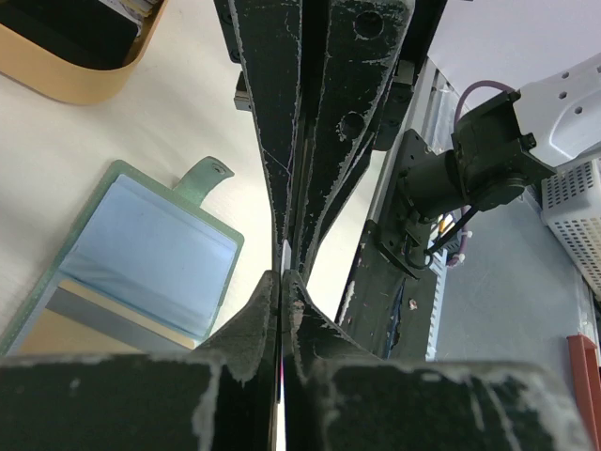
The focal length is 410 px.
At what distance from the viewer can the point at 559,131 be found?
332 mm

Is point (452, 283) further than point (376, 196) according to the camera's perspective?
Yes

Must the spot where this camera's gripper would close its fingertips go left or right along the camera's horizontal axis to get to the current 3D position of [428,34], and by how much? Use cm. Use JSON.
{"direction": "right", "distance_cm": 5.3}

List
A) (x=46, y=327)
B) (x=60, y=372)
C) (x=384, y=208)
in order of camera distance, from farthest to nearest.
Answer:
(x=384, y=208)
(x=46, y=327)
(x=60, y=372)

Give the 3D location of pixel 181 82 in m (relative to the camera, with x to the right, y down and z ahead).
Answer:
(-0.093, -0.112, 0.315)

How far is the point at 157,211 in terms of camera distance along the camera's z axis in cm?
25.9

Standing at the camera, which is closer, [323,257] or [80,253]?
[80,253]

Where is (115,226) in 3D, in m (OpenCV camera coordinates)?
(-0.111, 0.001, 0.238)

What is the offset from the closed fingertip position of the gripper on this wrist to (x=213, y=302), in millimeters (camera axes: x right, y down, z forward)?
(-50, 32, 117)

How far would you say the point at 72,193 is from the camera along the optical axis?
0.23 metres

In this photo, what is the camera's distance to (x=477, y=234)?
565mm

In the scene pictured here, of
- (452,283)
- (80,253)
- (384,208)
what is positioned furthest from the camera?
(452,283)

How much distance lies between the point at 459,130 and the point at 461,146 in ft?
0.05

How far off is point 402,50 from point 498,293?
1.589 ft

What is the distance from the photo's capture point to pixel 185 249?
0.864ft

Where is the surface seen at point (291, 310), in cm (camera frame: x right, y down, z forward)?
(-0.2, 2.1, 10.2)

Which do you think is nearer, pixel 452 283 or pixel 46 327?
pixel 46 327

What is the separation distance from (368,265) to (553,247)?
538 mm

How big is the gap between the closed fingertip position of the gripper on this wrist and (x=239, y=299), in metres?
0.15

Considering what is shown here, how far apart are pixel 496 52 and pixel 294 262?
2.037 feet

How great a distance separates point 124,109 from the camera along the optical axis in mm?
275

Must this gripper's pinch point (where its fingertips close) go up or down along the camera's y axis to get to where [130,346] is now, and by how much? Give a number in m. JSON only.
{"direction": "down", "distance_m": 0.048}

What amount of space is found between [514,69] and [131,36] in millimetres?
591

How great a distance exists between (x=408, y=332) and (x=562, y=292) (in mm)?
472

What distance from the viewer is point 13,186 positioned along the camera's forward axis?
0.22 metres

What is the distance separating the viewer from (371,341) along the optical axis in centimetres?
36.0

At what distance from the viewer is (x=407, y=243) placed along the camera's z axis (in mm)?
426
